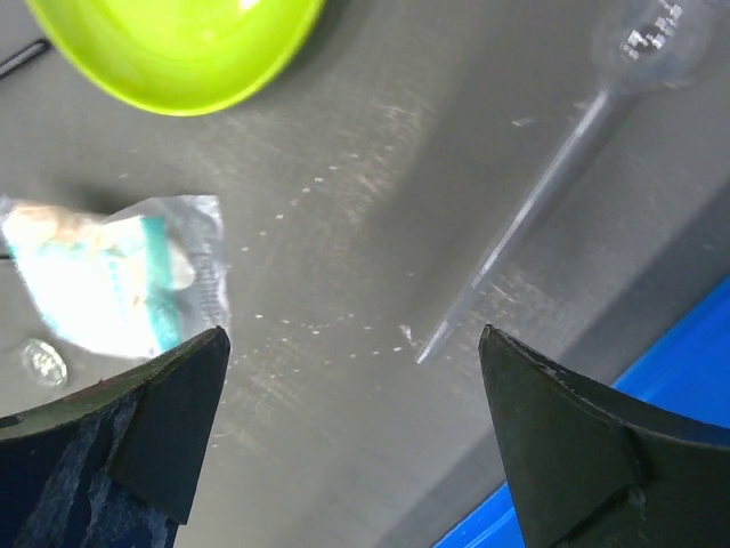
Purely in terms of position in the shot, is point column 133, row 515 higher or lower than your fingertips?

lower

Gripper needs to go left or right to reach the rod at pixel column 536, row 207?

right

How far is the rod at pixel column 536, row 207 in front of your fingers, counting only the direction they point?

56 millimeters

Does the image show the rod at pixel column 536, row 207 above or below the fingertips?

above

